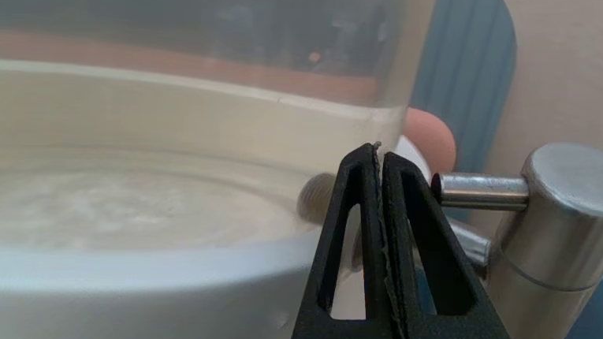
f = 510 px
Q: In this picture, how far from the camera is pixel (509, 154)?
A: 102.2 centimeters
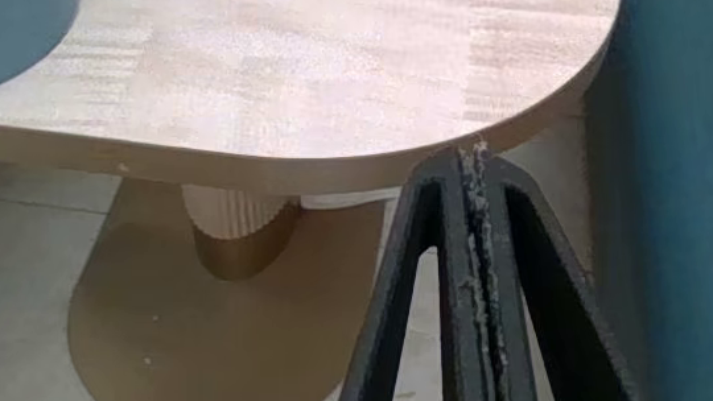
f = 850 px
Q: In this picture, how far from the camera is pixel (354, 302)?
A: 105.3 centimeters
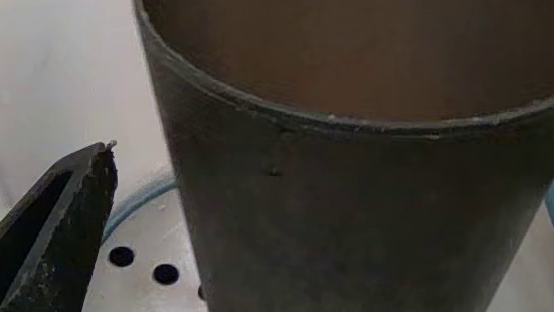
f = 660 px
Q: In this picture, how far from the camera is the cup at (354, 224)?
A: 10.5 centimeters
